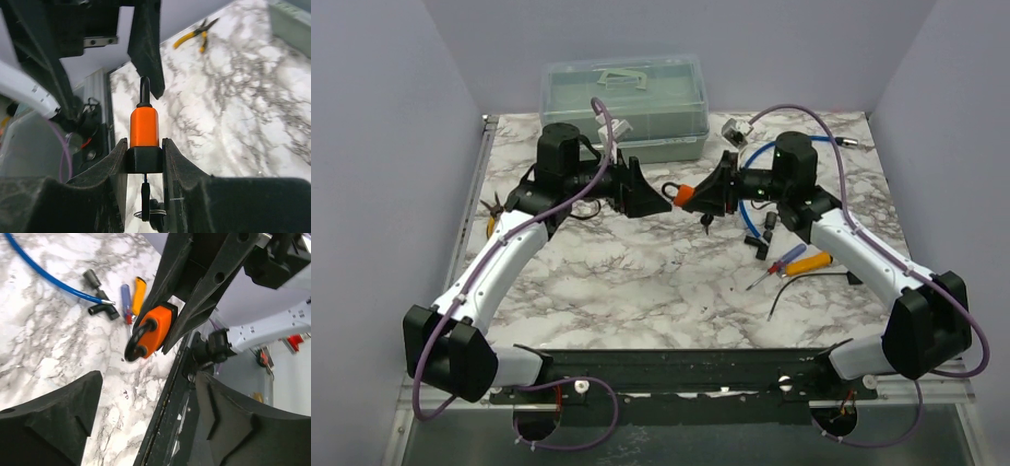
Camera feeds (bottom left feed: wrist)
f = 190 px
Prompt: Find the distance between the padlock at pixel x=152, y=331 and the camera.
Response: about 152 millimeters

Prompt: what sideways move puts the gripper in line with the padlock at pixel x=152, y=331?
Response: 3 millimeters to the right

